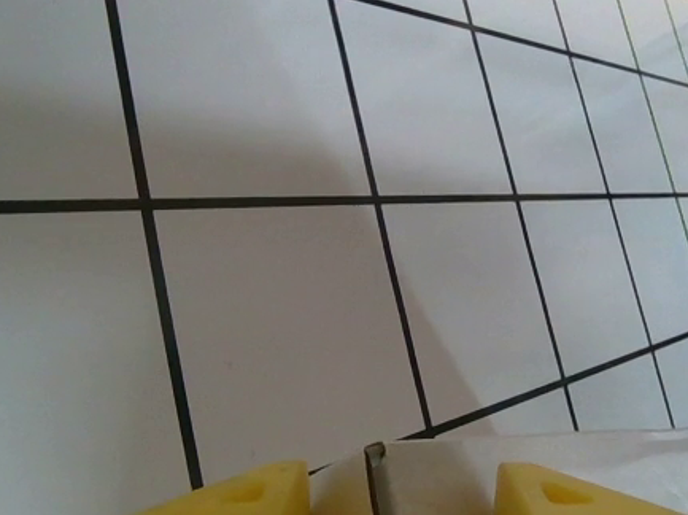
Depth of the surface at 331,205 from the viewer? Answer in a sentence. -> The surface at 331,205 has a depth from the camera of 10.1 in.
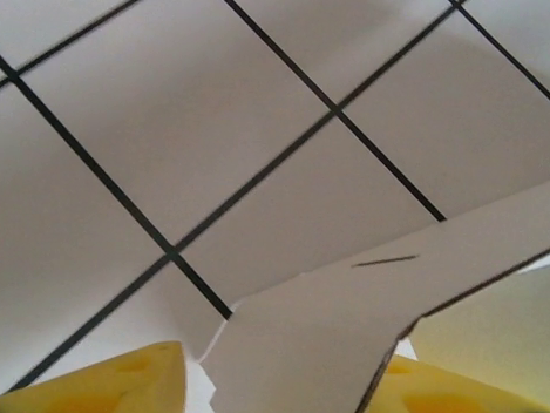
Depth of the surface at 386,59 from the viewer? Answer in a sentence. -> The surface at 386,59 has a depth from the camera of 9.1 in.
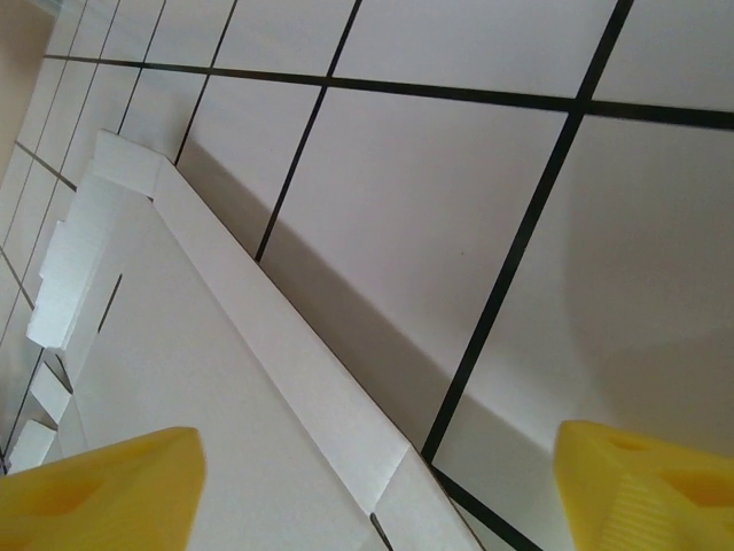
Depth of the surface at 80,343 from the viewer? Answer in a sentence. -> The surface at 80,343 has a depth from the camera of 10.9 in.
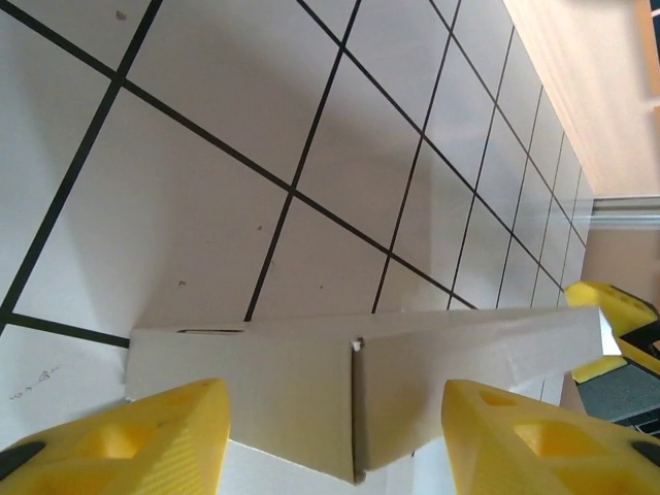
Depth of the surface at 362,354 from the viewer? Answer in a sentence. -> The surface at 362,354 has a depth from the camera of 3.4 in.
